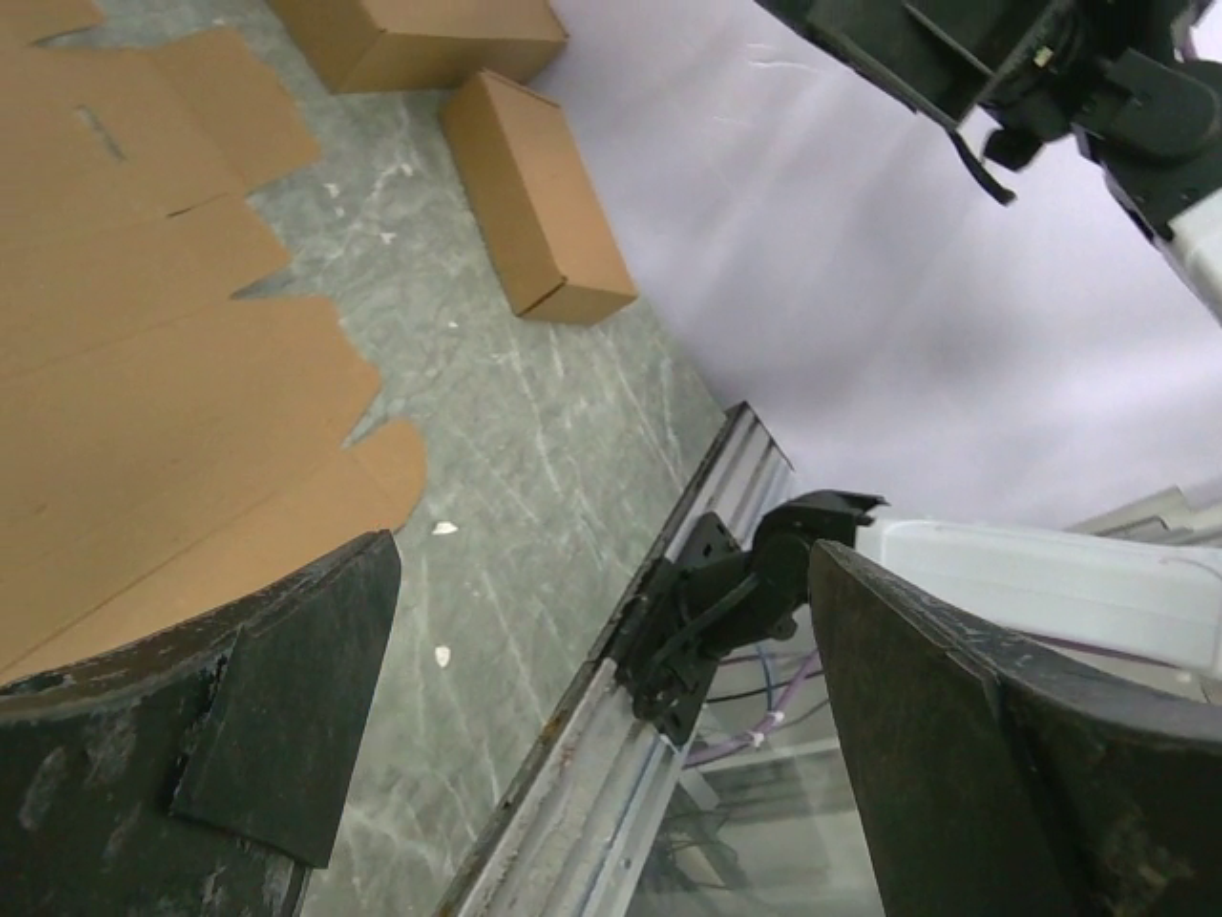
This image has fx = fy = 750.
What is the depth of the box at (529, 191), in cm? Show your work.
Real span ≈ 19.5 cm
Edges: (481, 73), (584, 324)
Apparent span = √((584 - 481)² + (324 - 73)²) = 271 px
Distance from the camera = focal length · real span / apparent span = 750 · 19.5 / 271 = 54.0 cm
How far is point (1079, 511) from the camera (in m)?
0.714
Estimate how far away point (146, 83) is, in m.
0.383
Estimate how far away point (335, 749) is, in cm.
11.6
